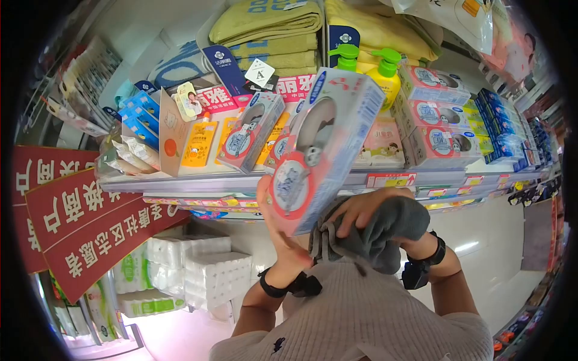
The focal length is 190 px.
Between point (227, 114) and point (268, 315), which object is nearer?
point (268, 315)

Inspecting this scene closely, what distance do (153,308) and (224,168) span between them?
1360 millimetres

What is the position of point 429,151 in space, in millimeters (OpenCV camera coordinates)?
(206, -46, 231)

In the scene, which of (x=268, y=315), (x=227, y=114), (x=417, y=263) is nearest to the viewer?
(x=417, y=263)

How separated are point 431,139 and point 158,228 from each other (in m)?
1.330

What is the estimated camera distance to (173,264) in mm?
778

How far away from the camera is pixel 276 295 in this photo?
266 mm

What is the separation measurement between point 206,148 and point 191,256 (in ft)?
2.968

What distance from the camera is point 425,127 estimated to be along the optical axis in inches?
9.54

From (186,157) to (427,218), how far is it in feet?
1.422

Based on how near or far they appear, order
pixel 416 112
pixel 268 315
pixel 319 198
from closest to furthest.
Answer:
pixel 319 198 < pixel 416 112 < pixel 268 315

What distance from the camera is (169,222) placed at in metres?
1.004

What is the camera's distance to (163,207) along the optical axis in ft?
3.159

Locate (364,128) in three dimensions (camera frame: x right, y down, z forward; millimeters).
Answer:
(58, -45, 146)

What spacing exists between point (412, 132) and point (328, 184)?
21.5 centimetres

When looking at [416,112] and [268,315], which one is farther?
[268,315]

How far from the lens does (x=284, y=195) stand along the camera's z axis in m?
0.176

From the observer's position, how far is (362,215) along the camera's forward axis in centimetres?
13.7

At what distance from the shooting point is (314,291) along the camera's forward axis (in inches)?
10.65

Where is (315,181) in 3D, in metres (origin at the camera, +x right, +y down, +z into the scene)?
(0.016, 0.000, 0.152)

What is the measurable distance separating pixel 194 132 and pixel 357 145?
37.2 cm

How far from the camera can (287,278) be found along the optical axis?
0.855 ft
